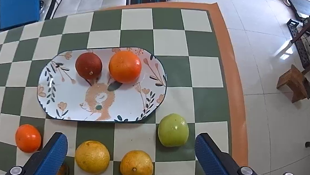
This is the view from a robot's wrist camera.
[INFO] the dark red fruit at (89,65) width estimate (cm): 5.3
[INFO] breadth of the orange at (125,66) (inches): 2.4
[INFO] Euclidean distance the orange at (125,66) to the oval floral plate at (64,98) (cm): 14.9
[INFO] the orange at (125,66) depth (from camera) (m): 0.312
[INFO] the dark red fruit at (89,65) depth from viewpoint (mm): 318
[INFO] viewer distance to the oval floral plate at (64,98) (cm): 35.0
